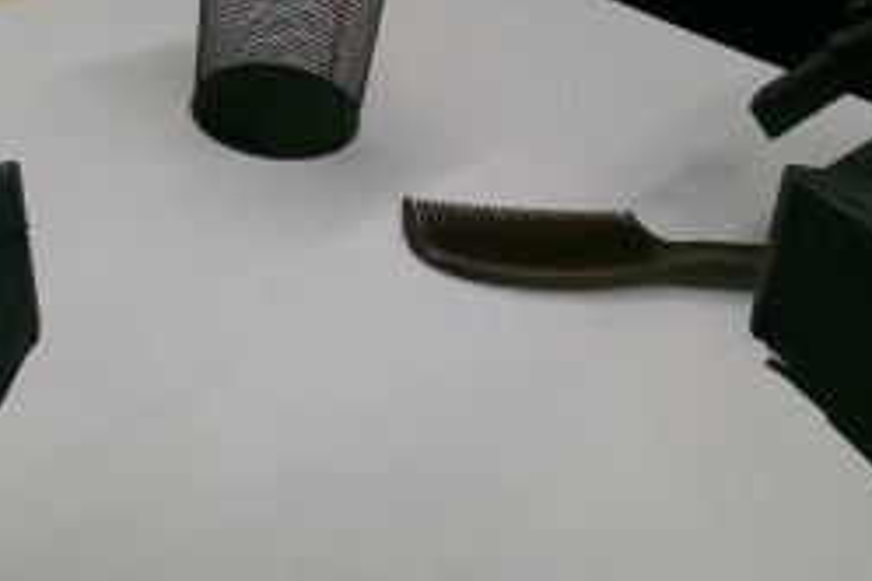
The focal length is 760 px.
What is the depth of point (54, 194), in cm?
30.2
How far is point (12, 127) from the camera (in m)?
0.334
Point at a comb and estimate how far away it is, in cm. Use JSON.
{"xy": [509, 246], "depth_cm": 31.5}
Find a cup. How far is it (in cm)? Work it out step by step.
Position in the image: (299, 113)
Endpoints: (200, 18), (379, 24)
Apparent size = sqrt((379 - 200)**2 + (24 - 18)**2) = 179 px
Physical size ~ 7.7 cm
Depth = focal length * physical size / apparent size = 760 * 7.7 / 179 = 32.7 cm
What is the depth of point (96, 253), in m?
0.279
